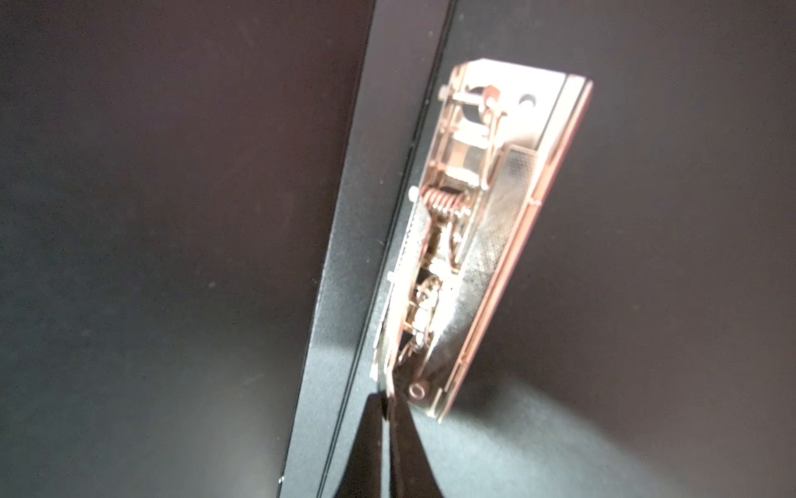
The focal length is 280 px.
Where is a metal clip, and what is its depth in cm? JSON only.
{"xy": [512, 109], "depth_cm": 6.4}
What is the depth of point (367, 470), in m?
0.062
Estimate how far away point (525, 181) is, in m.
0.065
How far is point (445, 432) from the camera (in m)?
0.092
